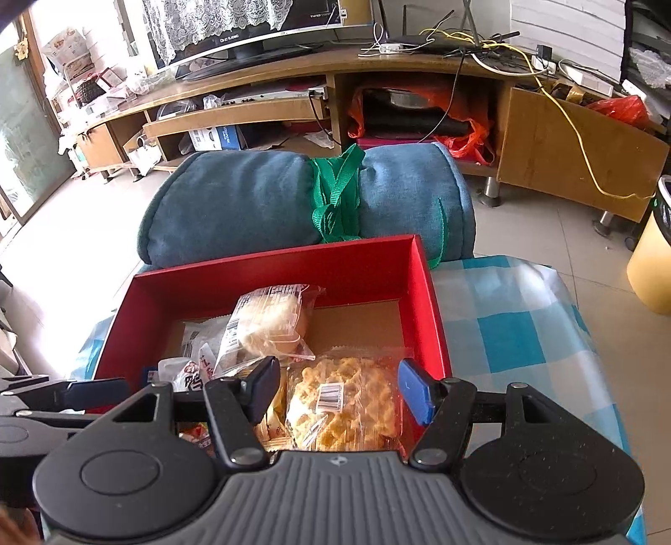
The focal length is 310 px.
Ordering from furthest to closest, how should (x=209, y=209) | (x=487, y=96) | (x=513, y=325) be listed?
(x=487, y=96), (x=209, y=209), (x=513, y=325)

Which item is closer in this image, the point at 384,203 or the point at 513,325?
the point at 513,325

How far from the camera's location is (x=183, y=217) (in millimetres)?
283

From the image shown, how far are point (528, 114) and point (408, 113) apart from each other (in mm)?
310

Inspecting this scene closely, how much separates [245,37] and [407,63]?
55.7 centimetres

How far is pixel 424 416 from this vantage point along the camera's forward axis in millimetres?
94

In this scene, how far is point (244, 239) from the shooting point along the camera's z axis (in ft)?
0.94

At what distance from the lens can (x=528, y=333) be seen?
0.803 ft

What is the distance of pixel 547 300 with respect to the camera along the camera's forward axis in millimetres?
254

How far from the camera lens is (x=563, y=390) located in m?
0.20

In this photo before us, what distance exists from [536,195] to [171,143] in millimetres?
1273

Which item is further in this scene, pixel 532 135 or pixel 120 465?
pixel 532 135

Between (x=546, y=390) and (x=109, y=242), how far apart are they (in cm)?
132.9

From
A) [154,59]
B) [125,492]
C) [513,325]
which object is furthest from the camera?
[154,59]

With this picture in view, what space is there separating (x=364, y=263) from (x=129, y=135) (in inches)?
57.57

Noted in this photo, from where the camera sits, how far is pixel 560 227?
0.70 meters

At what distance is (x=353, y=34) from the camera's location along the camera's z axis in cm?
79.2

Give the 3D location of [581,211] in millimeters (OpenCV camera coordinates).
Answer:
(756, -250, 731)

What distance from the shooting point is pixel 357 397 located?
8.09 inches

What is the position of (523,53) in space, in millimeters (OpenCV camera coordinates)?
(415, -534, 452)

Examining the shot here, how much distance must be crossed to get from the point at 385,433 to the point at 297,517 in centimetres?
16.0

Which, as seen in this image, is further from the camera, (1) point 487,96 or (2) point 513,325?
(1) point 487,96

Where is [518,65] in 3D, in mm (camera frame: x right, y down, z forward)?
(413, -519, 485)
